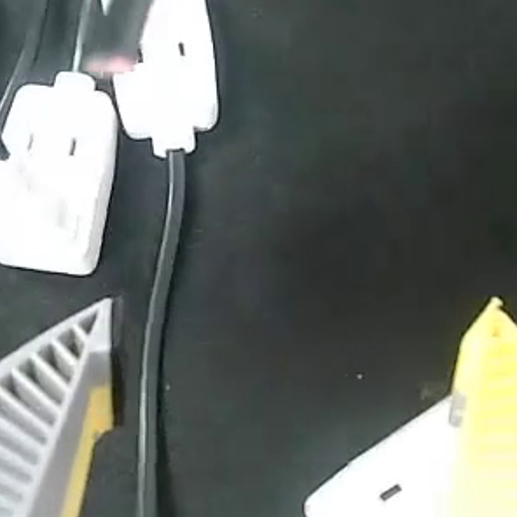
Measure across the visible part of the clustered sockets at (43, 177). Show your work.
Actual span ≈ 5.6 cm
Edge pixels: (32, 270), (56, 78)
Span in the image = √((56 - 32)² + (270 - 78)²) = 193 px
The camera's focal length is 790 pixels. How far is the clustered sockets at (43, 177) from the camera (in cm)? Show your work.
Depth = focal length · actual span / span in the image = 790 · 5.6 / 193 = 22.9 cm
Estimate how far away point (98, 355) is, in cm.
11.0
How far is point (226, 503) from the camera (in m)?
0.201
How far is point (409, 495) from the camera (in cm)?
18.3
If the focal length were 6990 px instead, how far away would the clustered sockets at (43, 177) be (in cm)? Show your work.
Depth = focal length · actual span / span in the image = 6990 · 5.6 / 193 = 202.8 cm
